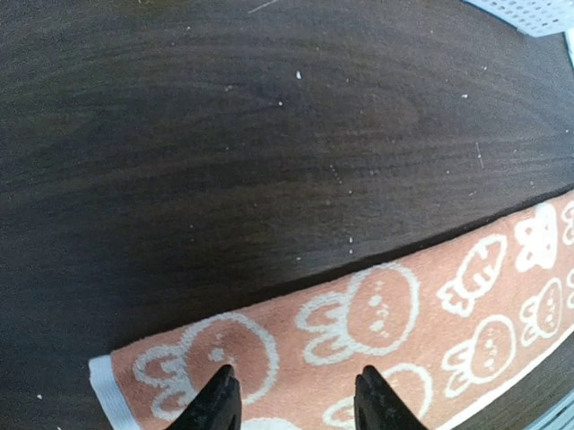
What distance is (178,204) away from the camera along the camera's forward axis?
0.136m

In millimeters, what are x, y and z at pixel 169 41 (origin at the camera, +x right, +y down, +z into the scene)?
(-71, -104, 140)

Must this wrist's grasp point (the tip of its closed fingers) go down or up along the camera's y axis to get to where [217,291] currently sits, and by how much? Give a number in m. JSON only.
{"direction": "up", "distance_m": 0.021}

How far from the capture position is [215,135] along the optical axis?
142mm

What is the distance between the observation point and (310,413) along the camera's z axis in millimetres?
135

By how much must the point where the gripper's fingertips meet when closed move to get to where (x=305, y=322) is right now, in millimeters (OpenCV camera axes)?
(4, -5, 48)

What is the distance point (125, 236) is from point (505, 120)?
266mm

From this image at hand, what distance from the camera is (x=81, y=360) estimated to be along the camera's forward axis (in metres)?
0.118

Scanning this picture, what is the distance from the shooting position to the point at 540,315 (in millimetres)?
173

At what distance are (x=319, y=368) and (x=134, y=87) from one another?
0.576ft

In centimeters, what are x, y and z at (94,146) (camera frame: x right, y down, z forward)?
(-10.3, -4.0, 12.9)

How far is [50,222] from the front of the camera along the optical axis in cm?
12.1

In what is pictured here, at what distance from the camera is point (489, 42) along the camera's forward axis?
7.64 inches

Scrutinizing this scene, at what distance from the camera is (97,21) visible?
0.431 ft

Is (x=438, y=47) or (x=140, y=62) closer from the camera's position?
(x=140, y=62)

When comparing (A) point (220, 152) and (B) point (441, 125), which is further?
(B) point (441, 125)

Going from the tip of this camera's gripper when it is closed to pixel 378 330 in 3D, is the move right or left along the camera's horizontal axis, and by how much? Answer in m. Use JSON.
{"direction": "right", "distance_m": 0.042}

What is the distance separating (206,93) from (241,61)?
1.09 inches

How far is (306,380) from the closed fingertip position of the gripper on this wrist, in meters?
0.051

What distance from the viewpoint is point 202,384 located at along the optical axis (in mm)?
128

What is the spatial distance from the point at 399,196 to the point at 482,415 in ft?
0.586

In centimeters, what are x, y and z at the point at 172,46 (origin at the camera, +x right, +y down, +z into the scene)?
(-6.9, -10.0, 14.1)

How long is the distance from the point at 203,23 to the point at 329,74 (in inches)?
3.20

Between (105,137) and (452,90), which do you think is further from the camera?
(452,90)

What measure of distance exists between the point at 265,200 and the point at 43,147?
0.423ft
